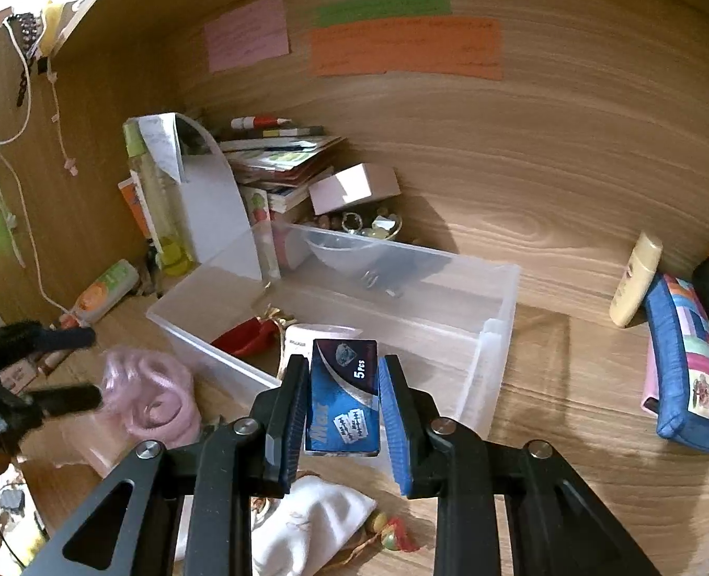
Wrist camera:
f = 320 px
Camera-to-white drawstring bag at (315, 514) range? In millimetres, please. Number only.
140
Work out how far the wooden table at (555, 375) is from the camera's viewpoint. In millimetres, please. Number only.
232
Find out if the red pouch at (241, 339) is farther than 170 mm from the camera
Yes
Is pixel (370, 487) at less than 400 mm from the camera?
Yes
